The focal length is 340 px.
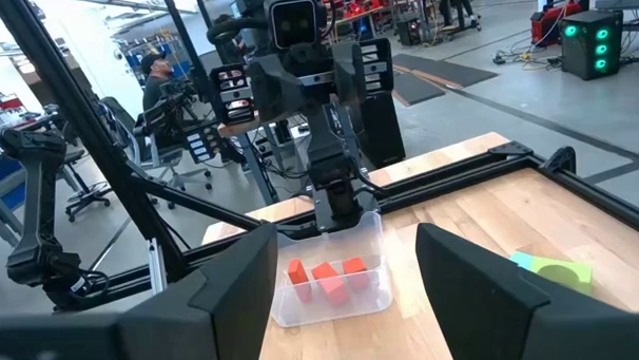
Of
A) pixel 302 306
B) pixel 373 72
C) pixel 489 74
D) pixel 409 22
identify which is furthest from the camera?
pixel 409 22

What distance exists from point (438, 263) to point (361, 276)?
0.364m

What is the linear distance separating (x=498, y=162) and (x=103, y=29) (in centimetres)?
522.1

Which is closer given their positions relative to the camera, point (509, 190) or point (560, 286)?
point (560, 286)

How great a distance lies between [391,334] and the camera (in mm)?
436

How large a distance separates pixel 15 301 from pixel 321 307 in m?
3.215

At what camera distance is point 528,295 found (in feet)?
0.204

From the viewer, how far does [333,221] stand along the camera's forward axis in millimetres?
642

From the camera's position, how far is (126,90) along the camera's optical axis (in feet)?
15.168

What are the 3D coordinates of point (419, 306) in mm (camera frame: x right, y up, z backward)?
(135, -171, -457)

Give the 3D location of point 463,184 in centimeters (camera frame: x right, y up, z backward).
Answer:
(28.2, -0.8, -66.2)

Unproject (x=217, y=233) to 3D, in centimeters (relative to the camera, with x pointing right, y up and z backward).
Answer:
(-23.4, -12.4, -78.3)

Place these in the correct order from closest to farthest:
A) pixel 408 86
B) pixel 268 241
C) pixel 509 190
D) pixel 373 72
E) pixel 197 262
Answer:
pixel 268 241 → pixel 373 72 → pixel 509 190 → pixel 197 262 → pixel 408 86

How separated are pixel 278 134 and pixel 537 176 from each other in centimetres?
269.3

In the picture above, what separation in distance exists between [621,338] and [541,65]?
4474mm

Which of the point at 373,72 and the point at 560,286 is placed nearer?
the point at 560,286

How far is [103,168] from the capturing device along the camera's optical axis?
0.581m

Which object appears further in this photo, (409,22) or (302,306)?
(409,22)

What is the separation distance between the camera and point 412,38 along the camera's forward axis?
608.2 cm

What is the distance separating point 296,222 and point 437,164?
13.35 inches

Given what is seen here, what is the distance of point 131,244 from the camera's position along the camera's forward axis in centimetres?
283.5

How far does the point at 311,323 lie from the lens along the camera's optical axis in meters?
0.490

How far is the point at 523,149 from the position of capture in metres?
0.674
